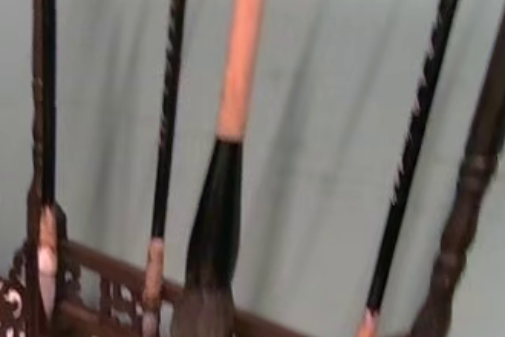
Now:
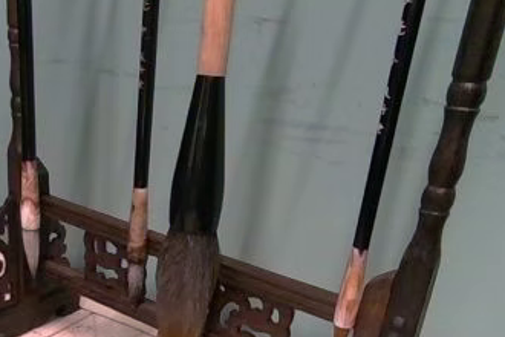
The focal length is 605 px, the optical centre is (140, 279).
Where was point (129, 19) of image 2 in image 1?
[149, 68]
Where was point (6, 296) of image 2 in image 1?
[21, 335]
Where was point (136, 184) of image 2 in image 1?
[153, 235]
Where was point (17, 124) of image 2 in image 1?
[38, 170]
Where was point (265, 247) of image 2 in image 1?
[278, 296]
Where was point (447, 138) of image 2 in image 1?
[459, 211]
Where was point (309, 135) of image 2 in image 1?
[323, 187]
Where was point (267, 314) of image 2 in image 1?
out of view
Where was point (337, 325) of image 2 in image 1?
out of view
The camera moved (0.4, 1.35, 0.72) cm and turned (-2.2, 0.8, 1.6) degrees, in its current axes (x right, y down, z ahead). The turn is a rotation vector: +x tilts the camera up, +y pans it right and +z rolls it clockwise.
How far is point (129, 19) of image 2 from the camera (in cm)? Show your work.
In image 1: (149, 68)
Lens distortion: small
Corrected for the turn = (149, 68) rotated by (2.2, -0.8, -1.6) degrees = (134, 42)
Disparity in y = 42 − 19 = 23 px
Pixels from centre = 42 − 279 = -237 px
Depth = (focal length × move down − pixels from centre × move ahead) / disparity = (605 × 1.35 − (-237) × 0.72) / 23 = (816.75 − (-170.64)) / 23 = 987.39 / 23 = 42.9 cm
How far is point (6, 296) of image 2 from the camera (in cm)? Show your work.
In image 1: (21, 335)
Lens distortion: small
Corrected for the turn = (21, 335) rotated by (2.2, -0.8, -1.6) degrees = (14, 315)
Disparity in y = 315 − 296 = 19 px
Pixels from centre = 315 − 279 = 36 px
Depth = (focal length × move down − pixels from centre × move ahead) / disparity = (605 × 1.35 − 36 × 0.72) / 19 = (816.75 − 25.92) / 19 = 790.83 / 19 = 41.6 cm
